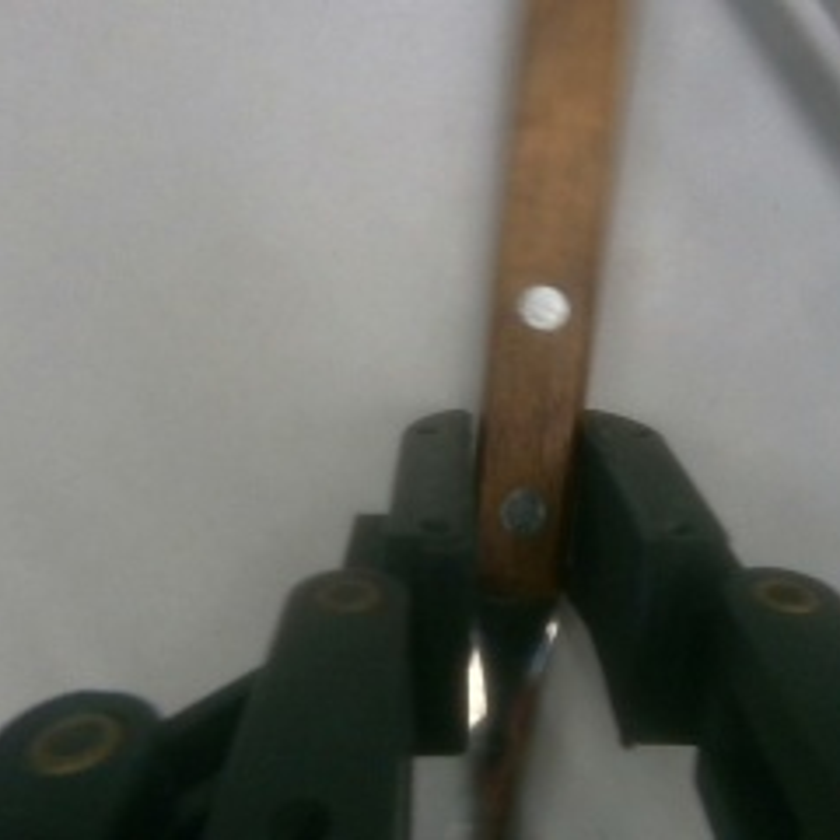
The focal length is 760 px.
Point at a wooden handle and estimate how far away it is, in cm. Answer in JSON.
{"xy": [537, 355], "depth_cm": 8.6}
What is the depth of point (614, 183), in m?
0.112
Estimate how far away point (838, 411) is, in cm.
11.0
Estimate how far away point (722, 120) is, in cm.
11.2
